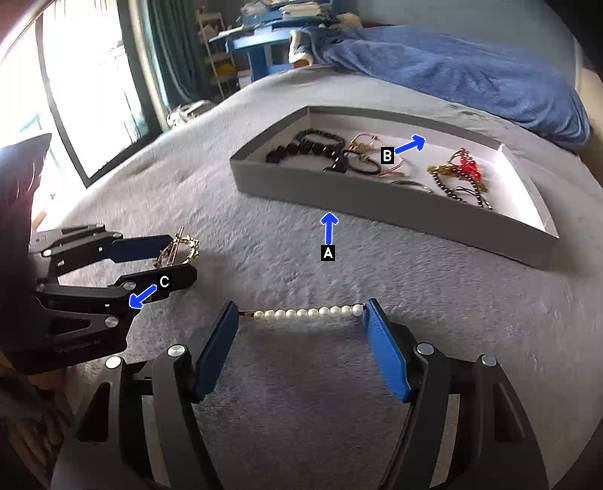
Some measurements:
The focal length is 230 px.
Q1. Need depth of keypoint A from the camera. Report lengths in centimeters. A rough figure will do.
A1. 18

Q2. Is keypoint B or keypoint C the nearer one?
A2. keypoint C

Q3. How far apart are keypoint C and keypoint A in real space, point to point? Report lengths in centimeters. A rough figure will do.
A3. 15

